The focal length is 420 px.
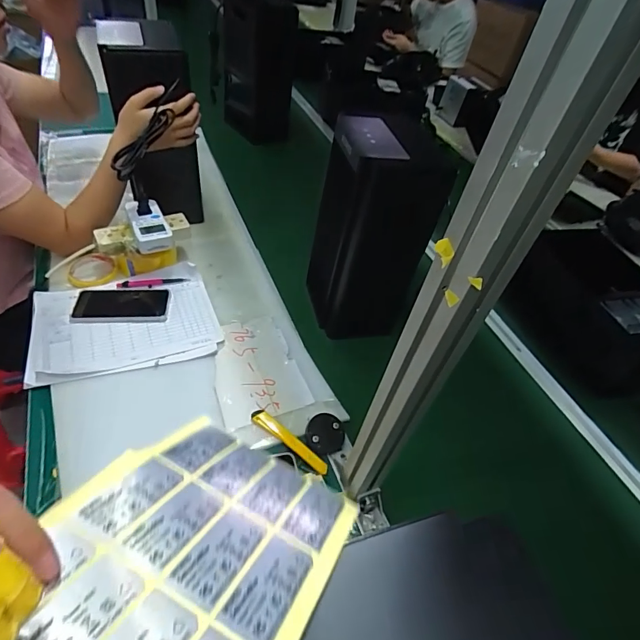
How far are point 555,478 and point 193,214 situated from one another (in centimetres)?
88.1

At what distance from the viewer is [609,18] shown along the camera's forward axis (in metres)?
0.18

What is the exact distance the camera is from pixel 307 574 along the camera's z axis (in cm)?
19.7

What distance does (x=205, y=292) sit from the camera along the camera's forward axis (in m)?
0.83

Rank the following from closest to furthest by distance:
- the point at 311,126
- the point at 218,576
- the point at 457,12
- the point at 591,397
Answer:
1. the point at 218,576
2. the point at 591,397
3. the point at 311,126
4. the point at 457,12

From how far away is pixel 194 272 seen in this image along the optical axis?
0.83 meters

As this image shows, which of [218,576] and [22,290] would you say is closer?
[218,576]

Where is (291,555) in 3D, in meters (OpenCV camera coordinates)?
(-0.014, 0.114, 0.203)

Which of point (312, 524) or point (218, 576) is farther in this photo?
point (312, 524)

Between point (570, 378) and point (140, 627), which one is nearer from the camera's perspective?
point (140, 627)

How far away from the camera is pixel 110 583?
165 mm

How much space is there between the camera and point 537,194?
24.2cm

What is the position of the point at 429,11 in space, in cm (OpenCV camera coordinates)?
(53.7, -151.6, 206.3)

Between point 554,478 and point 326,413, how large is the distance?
370mm

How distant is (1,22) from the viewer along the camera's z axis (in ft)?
2.24

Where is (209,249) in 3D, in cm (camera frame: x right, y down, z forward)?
(-24.5, -15.6, 93.1)

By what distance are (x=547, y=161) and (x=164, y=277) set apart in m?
0.73

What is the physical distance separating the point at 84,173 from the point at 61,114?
0.15 m

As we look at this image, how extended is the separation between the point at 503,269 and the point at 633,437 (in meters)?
0.78

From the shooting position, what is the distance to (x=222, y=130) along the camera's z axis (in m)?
1.33

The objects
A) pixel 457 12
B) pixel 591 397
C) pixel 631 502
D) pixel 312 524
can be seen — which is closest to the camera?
pixel 312 524

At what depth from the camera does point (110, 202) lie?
2.590ft

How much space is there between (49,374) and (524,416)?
0.77m
